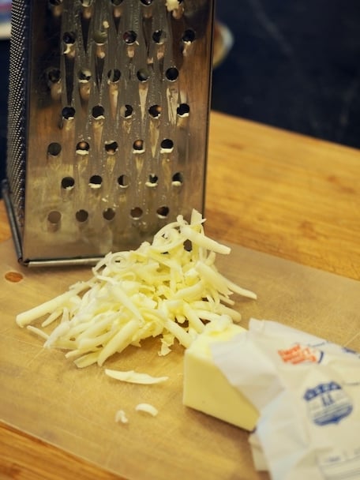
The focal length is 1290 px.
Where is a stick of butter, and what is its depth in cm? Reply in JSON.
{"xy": [213, 380], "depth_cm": 61.2}
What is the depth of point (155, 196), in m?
0.74
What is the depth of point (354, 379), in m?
0.60
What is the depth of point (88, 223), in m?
0.74
